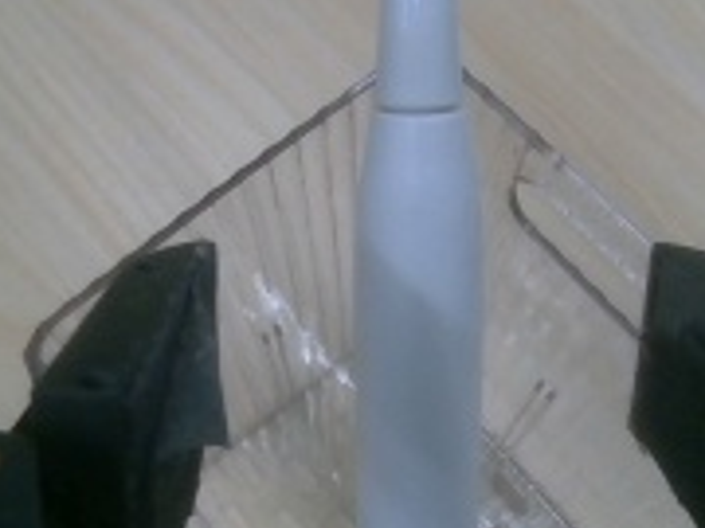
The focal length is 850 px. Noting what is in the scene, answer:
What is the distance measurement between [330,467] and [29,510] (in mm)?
180

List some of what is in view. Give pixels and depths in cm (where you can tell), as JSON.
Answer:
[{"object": "clear box", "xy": [291, 162]}, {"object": "toothbrush handle", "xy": [421, 264], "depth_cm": 14.1}]

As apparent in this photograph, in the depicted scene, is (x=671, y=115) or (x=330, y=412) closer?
(x=330, y=412)

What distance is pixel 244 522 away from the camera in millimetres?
230

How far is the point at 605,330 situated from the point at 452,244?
0.131ft

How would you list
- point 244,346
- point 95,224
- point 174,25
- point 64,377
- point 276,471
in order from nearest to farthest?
1. point 64,377
2. point 244,346
3. point 276,471
4. point 95,224
5. point 174,25

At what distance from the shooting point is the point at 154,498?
7.5cm

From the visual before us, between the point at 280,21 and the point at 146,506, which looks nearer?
the point at 146,506

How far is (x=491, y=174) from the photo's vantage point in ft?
0.521

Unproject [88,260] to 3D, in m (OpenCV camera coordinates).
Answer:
(-0.082, -0.001, 0.263)

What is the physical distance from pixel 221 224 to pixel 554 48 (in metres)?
0.188

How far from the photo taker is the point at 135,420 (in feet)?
0.229

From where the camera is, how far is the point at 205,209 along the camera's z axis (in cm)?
14.7

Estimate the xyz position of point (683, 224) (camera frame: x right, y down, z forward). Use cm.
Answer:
(10.5, -1.3, 27.1)

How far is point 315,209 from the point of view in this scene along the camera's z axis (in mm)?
171

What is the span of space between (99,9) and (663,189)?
206 mm

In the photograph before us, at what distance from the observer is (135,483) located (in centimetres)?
7.0

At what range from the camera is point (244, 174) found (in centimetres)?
14.8
